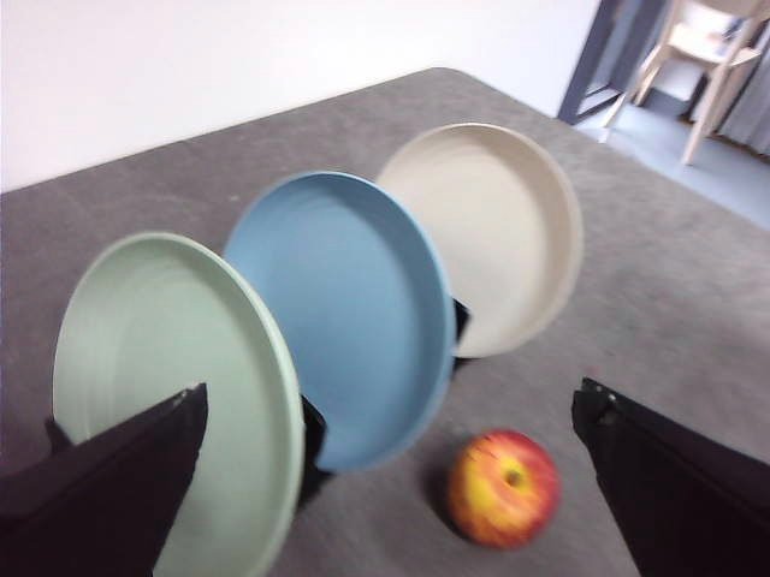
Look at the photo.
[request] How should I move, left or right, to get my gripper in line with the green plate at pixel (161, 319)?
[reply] left
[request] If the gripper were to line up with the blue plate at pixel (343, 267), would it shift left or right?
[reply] left
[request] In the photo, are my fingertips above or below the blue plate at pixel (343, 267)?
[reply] below
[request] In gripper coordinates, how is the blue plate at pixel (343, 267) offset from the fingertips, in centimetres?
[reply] left 3.7, then down 5.1, then forward 26.0
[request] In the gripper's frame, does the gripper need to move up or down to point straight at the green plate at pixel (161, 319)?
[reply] down
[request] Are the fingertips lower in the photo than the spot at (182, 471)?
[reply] no
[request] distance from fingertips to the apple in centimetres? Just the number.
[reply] 25.5
